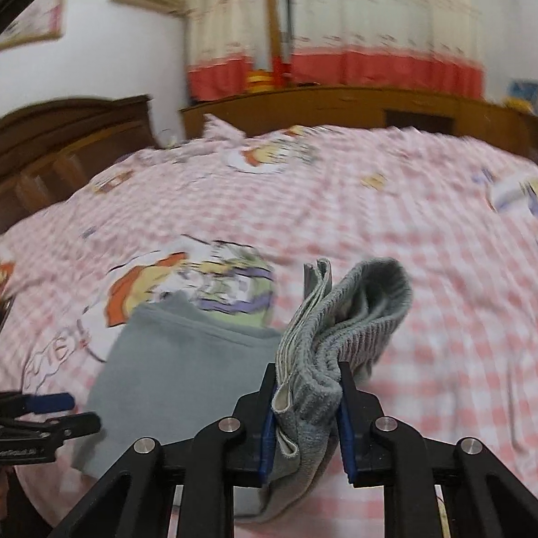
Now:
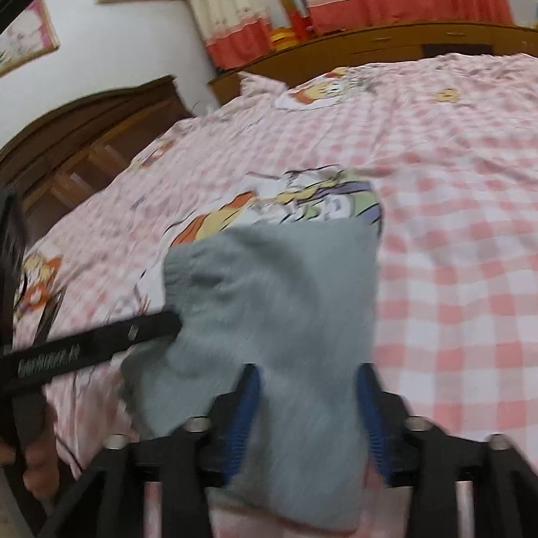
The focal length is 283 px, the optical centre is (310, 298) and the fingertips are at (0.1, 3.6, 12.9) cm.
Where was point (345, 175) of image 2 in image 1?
[254, 259]
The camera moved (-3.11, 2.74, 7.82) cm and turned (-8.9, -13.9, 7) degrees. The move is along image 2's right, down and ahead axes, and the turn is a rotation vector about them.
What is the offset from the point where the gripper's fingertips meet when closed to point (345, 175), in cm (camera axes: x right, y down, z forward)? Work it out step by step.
Same point in image 1: (254, 259)
Lens distortion: too large to triangulate
Estimated depth ≈ 27.9 cm
Right of the camera ≈ 3.7 cm
Down from the camera ≈ -13.2 cm
Offset = (right, down, depth) − fingertips = (3.7, -13.2, 27.9) − (0.1, 3.6, 12.9) = (3.6, -16.8, 15.0) cm
If I closed now, would that point be between the fingertips? no
